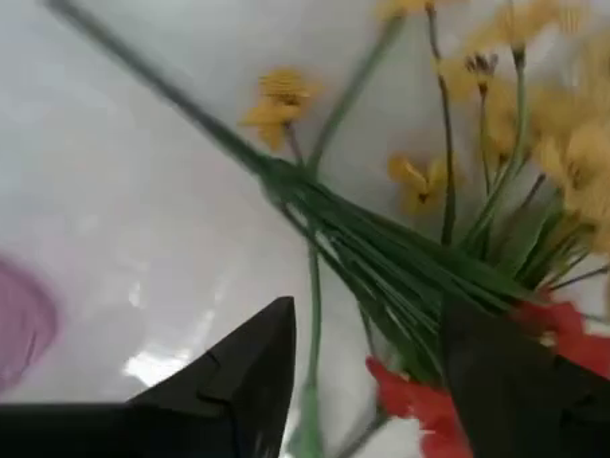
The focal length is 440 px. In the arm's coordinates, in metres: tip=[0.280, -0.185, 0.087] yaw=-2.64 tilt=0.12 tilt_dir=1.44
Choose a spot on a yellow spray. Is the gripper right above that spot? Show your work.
Yellow spray: at (591, 128)
Going straight down, the gripper lands at: (367, 199)
Offset right in the picture ≈ 0.081 m
Offset up in the picture ≈ 0.033 m
Picture right, in the arm's axes = (cos(yaw), sin(yaw)) = (cos(-2.64), sin(-2.64)) = (-0.877, -0.481)
Picture up, in the arm's axes = (-sin(yaw), cos(yaw)) = (0.481, -0.877)
Move = offset right × picture right + offset up × picture up = 0.081 × (-0.877, -0.481) + 0.033 × (0.481, -0.877) = (-0.055, -0.068) m
Target = tip + move = (0.280, -0.185) + (-0.055, -0.068) = (0.225, -0.253) m
Length of the move = √((-0.055)² + (-0.068)²) = 0.087 m
Lined up (within 0.02 m)? 0.087 ≥ 0.02, so no
